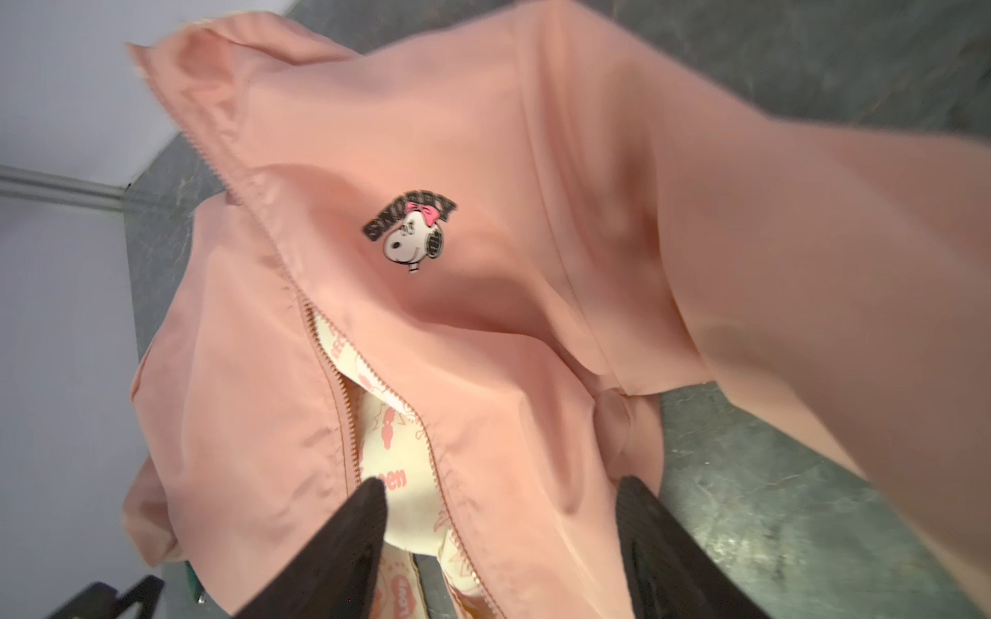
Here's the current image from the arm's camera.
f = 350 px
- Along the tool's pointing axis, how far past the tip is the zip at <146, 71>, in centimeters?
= 16.6
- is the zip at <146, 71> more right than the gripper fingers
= No
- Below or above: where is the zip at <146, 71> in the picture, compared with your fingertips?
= Above
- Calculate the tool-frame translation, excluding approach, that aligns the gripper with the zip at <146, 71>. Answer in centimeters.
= left 19.5, up 10.6
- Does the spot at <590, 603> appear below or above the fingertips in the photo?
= Below
